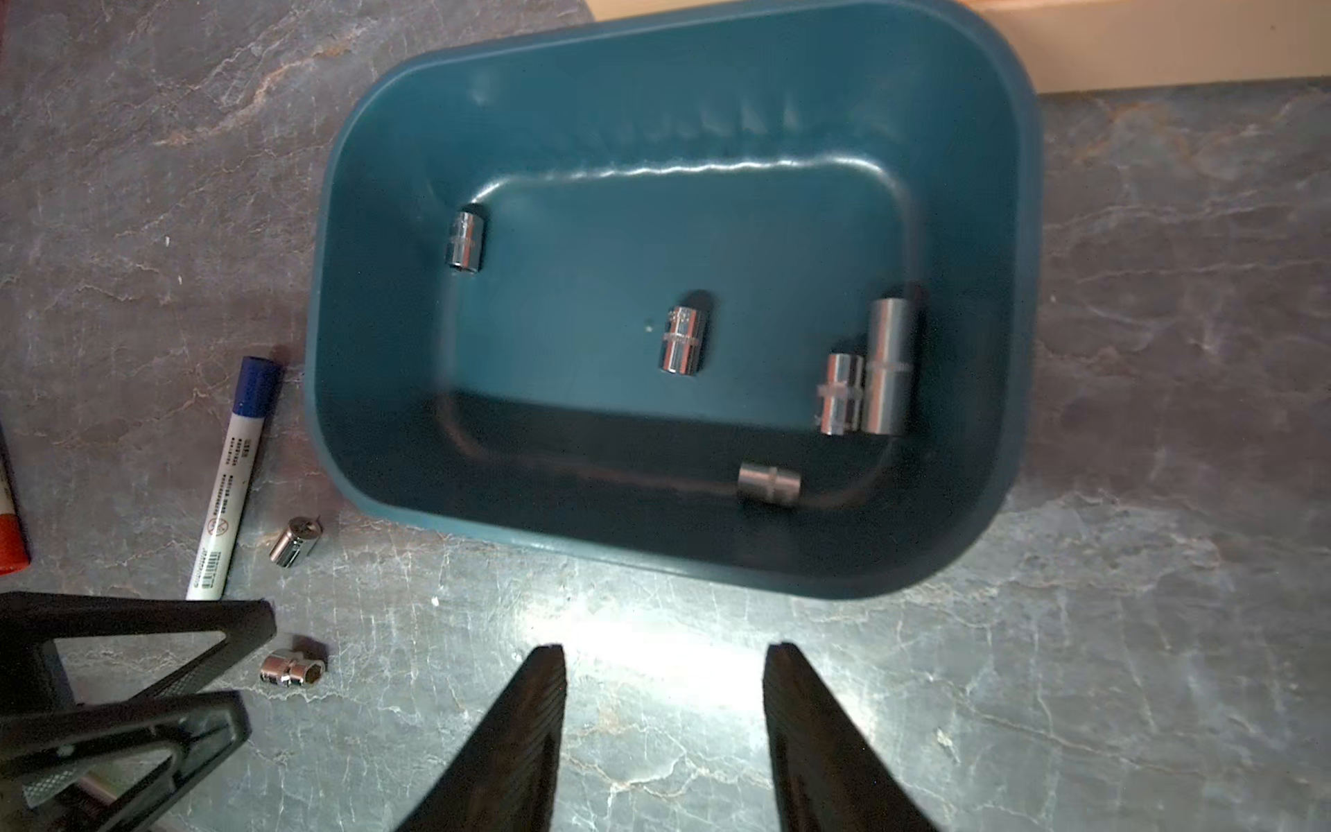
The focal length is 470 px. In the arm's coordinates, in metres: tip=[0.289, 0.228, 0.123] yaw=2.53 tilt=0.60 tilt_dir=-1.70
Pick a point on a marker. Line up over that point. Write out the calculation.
Marker: pixel (261, 374)
Where the gripper would land: (737, 551)
Offset right in the picture ≈ -0.272 m
Offset up in the picture ≈ 0.077 m
Picture right, in the arm's axes = (cos(yaw), sin(yaw)) = (cos(2.53), sin(2.53)) = (-0.819, 0.574)
Picture up, in the arm's axes = (-sin(yaw), cos(yaw)) = (-0.574, -0.819)
Move = offset right * picture right + offset up * picture up = -0.272 * (-0.819, 0.574) + 0.077 * (-0.574, -0.819) = (0.179, -0.219) m
Target = tip + move = (0.289, 0.228) + (0.179, -0.219) = (0.468, 0.009) m
Length of the move = sqrt(0.179^2 + (-0.219)^2) = 0.283 m
Lined up already (within 0.02 m)? 0.283 >= 0.02, so no
